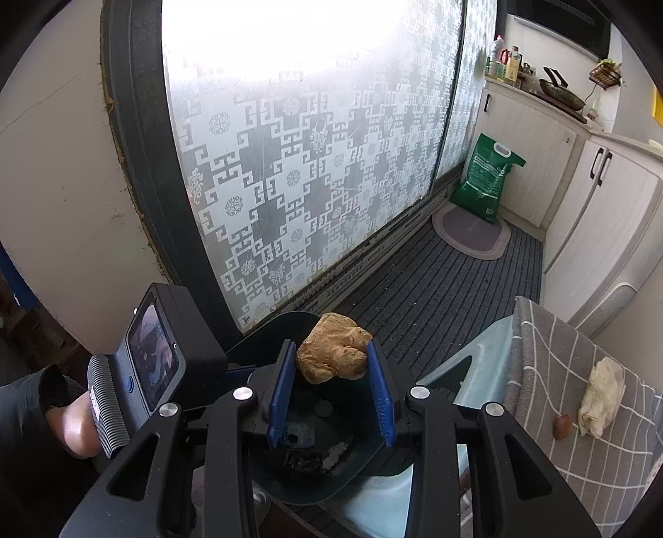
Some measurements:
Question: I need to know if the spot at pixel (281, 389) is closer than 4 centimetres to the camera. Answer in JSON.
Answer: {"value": false}

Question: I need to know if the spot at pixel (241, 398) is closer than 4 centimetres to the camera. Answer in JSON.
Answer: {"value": false}

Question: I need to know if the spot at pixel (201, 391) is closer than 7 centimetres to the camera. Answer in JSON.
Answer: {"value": false}

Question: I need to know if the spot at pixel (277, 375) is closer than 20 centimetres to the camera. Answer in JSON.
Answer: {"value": true}

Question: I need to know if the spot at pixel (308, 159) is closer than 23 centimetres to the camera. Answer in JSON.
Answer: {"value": false}

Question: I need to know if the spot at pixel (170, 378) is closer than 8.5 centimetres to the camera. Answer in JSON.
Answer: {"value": false}

